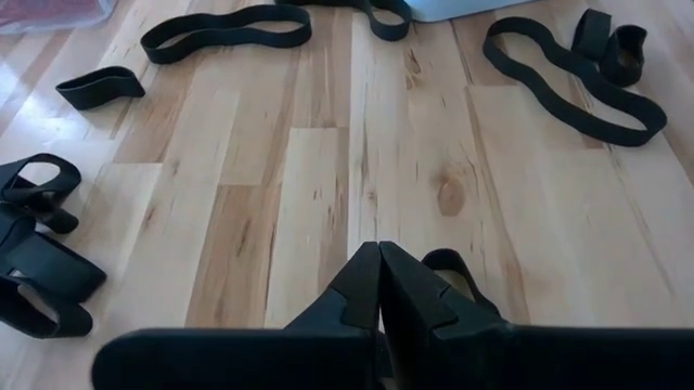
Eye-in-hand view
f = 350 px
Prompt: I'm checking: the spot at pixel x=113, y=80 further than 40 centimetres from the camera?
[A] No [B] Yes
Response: A

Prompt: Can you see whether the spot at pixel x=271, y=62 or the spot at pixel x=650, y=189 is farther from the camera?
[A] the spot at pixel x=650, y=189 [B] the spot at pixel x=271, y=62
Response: B

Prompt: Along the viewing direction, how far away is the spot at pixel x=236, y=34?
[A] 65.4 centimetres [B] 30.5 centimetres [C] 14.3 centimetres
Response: B

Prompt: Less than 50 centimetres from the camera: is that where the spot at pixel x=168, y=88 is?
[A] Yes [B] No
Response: A

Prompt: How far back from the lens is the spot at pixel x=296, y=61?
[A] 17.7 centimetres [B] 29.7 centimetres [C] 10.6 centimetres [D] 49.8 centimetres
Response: B

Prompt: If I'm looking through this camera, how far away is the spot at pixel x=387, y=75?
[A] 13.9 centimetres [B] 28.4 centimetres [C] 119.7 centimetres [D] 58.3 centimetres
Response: B

